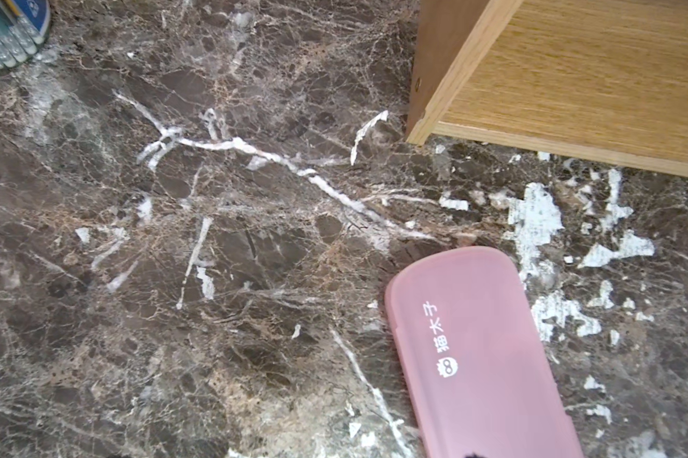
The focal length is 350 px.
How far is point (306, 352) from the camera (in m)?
0.205
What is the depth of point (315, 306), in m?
0.209
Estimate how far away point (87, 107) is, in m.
0.226
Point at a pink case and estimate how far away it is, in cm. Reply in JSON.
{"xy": [487, 402], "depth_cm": 18.7}
